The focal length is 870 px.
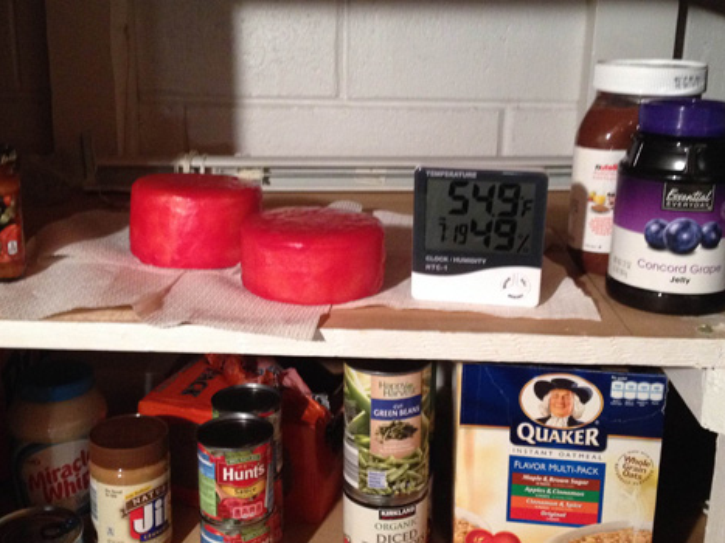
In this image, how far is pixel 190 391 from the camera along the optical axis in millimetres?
921

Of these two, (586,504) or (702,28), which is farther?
(702,28)

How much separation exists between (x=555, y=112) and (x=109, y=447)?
71cm

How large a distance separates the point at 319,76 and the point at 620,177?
534mm

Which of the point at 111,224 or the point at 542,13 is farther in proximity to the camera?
the point at 542,13

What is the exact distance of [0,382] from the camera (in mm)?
950

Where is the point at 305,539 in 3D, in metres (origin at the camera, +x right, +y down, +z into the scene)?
(-0.06, 0.27, 0.87)

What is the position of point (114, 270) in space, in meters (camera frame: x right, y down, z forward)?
(-0.22, 0.00, 0.78)

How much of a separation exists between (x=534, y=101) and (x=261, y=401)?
0.57m

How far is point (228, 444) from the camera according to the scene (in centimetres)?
78

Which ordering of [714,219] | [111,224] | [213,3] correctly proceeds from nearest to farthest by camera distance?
[714,219]
[111,224]
[213,3]

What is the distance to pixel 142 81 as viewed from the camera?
1138 mm

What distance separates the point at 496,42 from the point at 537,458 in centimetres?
58

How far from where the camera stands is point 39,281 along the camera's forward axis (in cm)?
75

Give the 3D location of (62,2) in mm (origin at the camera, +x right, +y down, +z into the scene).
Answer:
(-374, -336, 1079)

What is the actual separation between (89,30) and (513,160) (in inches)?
22.0

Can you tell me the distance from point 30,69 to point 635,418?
870mm

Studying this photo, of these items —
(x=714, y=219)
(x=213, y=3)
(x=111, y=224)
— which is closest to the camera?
(x=714, y=219)

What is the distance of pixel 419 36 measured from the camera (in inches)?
44.4

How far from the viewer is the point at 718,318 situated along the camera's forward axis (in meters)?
0.70

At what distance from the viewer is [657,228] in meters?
0.68

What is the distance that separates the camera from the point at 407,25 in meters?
1.12

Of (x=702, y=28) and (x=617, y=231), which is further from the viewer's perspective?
(x=702, y=28)
